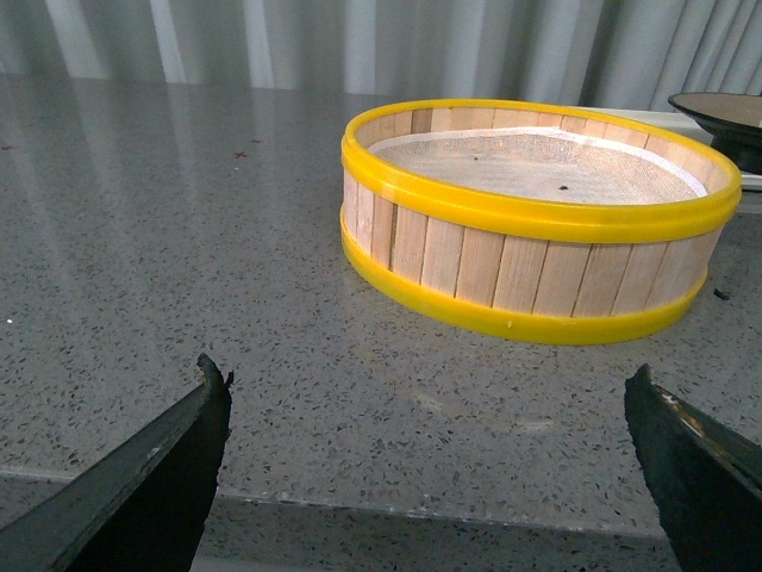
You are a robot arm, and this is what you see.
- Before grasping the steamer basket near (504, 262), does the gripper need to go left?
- nope
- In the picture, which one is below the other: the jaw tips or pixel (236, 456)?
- pixel (236, 456)
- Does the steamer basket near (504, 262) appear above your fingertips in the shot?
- yep
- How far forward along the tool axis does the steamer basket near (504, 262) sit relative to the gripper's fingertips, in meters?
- about 0.105 meters
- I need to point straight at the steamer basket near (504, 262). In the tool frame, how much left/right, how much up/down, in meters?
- right by 0.044 meters, down by 0.021 meters
